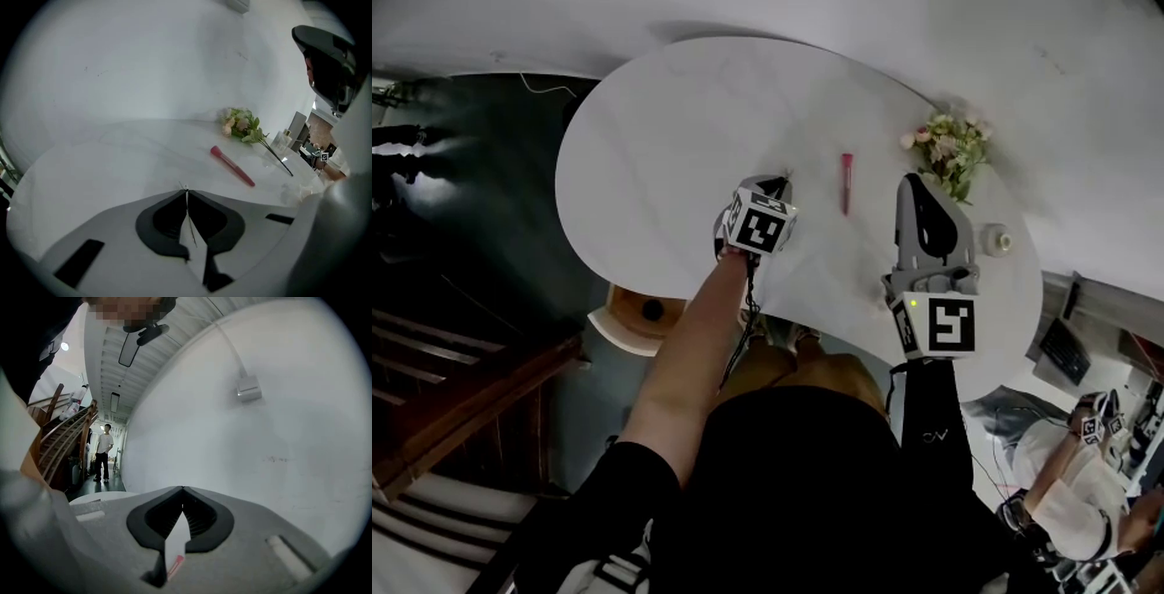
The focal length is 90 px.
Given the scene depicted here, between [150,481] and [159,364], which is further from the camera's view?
[159,364]

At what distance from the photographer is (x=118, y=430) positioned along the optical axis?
3.79 metres

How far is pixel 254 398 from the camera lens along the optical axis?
248 mm

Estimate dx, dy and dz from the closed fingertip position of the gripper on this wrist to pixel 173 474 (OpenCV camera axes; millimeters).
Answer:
(-46, 147, 413)

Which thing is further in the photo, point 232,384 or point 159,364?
point 159,364

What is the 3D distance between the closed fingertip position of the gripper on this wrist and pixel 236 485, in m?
0.27

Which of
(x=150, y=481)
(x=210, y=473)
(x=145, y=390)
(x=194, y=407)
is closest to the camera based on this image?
(x=210, y=473)

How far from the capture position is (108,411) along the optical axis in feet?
9.27

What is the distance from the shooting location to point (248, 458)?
25.1 cm

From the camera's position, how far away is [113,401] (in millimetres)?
1834

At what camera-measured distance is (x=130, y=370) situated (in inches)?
51.76

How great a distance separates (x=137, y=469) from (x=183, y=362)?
4.746 ft

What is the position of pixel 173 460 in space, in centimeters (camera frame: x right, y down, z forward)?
(-5.9, 11.5, 55.1)

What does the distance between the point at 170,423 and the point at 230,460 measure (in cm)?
49.5

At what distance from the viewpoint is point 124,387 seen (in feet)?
5.89

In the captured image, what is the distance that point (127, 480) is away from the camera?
1.66 meters

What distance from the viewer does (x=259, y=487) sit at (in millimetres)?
203

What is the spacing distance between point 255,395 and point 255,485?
0.31 meters

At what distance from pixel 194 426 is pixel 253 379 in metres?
0.34

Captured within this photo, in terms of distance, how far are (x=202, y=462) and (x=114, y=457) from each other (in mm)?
4734

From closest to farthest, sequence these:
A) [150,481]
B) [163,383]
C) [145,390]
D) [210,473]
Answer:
[210,473] < [150,481] < [163,383] < [145,390]

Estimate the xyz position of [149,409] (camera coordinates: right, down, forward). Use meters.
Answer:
(-0.455, -0.457, 1.149)

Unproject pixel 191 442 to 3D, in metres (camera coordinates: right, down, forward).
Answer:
(0.046, 0.000, 0.462)

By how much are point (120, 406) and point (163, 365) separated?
242.9 centimetres

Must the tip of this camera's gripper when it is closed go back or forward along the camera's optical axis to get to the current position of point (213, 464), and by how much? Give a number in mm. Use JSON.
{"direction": "forward", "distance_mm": 238}

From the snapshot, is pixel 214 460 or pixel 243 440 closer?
pixel 243 440

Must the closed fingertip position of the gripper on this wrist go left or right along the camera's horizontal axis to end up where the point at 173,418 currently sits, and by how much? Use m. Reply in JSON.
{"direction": "left", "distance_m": 0.067}
